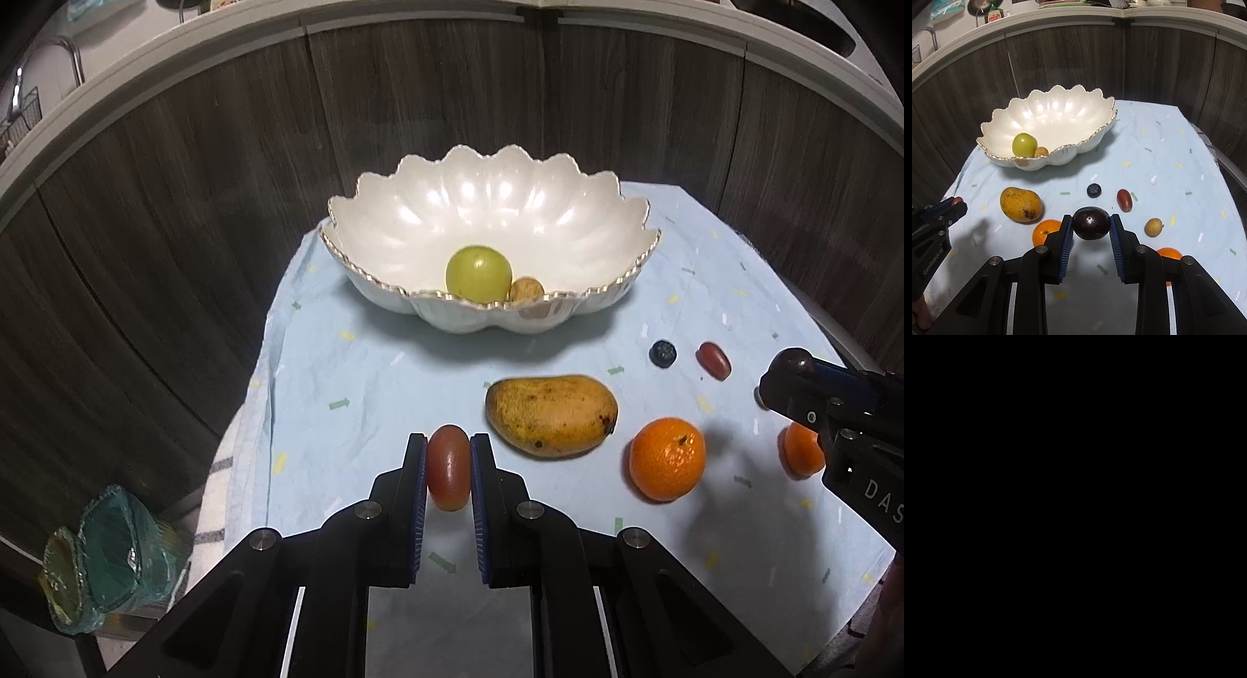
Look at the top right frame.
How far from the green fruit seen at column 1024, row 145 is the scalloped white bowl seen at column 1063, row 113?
roughly 0.167 meters
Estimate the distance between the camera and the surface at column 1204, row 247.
roughly 0.139 meters
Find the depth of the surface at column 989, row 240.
roughly 0.188 meters
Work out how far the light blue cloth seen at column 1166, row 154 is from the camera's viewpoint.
roughly 0.264 meters
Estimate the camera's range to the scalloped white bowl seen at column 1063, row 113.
roughly 0.386 meters
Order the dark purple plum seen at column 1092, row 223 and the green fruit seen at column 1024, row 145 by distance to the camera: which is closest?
the dark purple plum
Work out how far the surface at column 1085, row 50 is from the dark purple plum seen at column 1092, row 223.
roughly 0.590 meters
